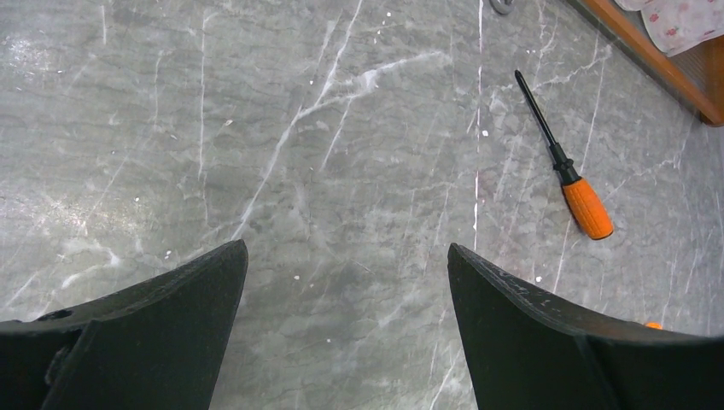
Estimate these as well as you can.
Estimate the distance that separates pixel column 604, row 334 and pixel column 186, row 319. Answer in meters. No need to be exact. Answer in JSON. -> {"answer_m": 0.10}
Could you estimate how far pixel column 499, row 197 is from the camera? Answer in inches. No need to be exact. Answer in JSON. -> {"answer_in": 13}
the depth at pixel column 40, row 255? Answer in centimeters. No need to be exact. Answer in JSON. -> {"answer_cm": 16}
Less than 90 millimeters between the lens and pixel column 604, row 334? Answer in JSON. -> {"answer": true}
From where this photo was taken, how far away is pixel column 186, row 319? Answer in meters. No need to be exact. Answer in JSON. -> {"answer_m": 0.10}
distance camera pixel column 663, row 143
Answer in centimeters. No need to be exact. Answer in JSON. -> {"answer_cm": 52}
